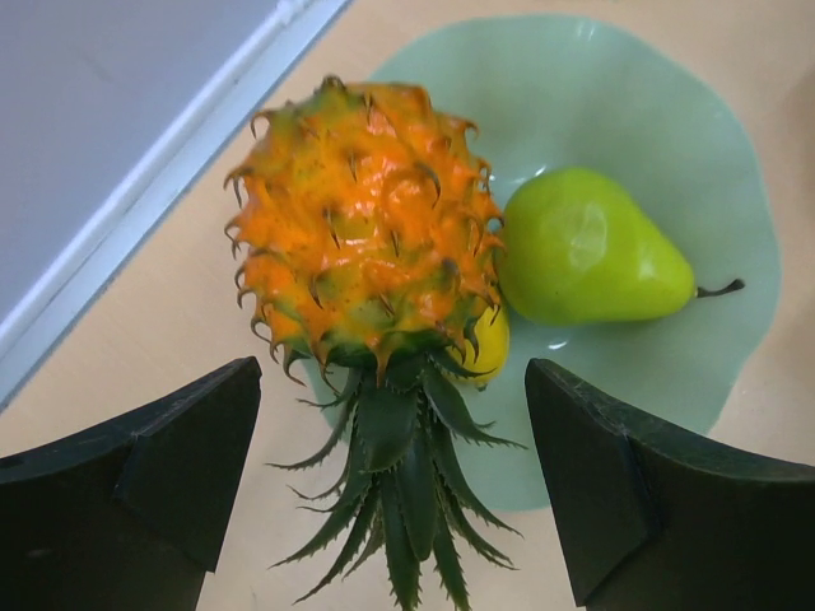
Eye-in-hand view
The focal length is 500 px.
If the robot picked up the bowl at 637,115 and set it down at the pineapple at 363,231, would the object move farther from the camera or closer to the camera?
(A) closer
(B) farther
A
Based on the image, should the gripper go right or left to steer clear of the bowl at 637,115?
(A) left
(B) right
A
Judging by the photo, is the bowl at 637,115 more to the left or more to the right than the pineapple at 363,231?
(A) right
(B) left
A
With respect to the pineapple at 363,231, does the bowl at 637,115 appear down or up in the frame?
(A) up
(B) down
A
